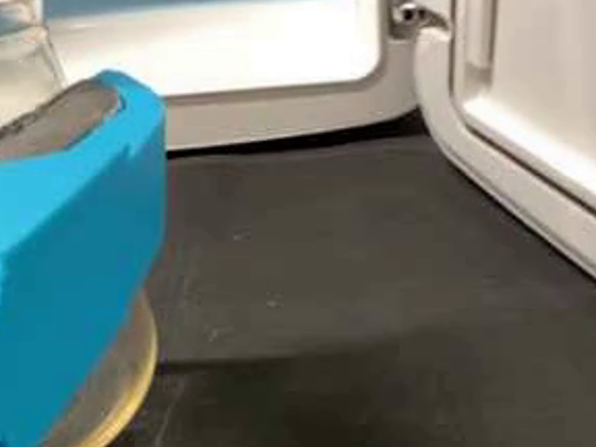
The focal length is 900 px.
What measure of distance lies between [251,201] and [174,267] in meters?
0.047

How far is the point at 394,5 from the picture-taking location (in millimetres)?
353

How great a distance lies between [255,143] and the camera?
394 mm

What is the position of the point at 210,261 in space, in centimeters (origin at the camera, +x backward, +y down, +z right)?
(-33.1, 1.4, -3.2)

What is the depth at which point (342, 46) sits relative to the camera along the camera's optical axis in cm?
39.6

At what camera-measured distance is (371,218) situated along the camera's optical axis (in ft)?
1.128

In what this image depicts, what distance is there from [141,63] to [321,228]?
0.120m

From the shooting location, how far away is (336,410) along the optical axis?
0.268 meters

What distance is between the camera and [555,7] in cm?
27.8

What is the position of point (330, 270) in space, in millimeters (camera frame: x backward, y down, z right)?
(-321, 17, 12)

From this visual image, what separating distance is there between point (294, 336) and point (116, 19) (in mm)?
213

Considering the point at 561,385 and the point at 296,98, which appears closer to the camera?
the point at 561,385

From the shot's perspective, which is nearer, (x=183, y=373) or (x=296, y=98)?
(x=183, y=373)

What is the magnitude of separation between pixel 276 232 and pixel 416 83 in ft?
0.274

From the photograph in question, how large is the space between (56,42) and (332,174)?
5.83 inches

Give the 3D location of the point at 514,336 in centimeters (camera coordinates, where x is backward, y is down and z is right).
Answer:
(-28.6, 3.6, 7.0)

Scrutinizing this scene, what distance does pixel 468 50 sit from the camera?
317 mm

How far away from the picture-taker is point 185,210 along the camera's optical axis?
359mm

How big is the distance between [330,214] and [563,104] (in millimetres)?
101

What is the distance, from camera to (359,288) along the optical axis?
311 millimetres
